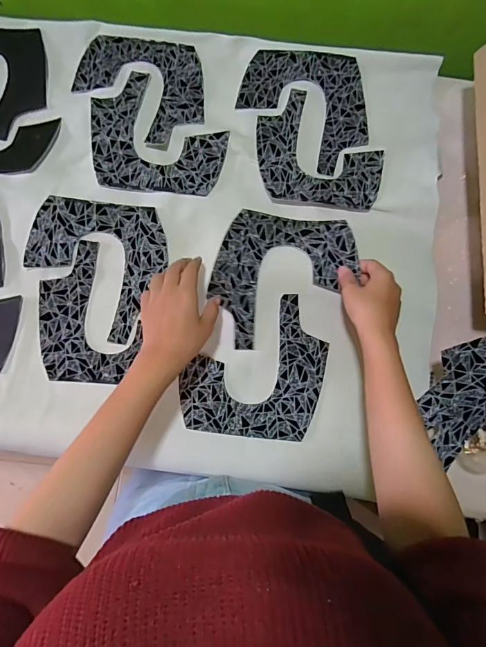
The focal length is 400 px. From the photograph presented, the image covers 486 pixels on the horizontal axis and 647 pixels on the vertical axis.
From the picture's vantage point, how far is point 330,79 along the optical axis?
1.873 ft

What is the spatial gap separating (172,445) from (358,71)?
0.58 metres

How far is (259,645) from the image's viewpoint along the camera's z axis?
6.92 inches

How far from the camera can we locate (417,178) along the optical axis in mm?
552

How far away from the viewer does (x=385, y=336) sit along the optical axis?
0.42m

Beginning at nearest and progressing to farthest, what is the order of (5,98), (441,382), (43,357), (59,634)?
(59,634) < (441,382) < (43,357) < (5,98)

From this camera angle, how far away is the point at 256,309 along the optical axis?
522 millimetres

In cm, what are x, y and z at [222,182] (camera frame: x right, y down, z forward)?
(-2.8, -19.2, 53.9)

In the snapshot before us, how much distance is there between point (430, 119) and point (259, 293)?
35.7 cm

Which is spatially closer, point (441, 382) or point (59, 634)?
point (59, 634)

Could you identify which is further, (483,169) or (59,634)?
(483,169)

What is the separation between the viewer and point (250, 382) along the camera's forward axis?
51.1cm

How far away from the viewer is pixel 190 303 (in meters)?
0.44

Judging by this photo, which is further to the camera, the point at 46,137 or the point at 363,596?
the point at 46,137

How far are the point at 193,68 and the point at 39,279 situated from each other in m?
0.37

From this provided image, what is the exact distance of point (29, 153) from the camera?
539 millimetres

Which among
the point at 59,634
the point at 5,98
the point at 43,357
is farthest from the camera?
the point at 5,98

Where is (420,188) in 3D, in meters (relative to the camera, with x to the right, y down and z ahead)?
(0.245, -0.187, 0.548)

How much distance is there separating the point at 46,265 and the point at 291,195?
33.8 cm

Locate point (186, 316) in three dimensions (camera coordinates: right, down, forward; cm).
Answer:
(-6.2, -0.8, 43.5)

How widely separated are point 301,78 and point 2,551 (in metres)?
0.64

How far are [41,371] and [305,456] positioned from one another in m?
0.35

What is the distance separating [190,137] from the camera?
21.55 inches
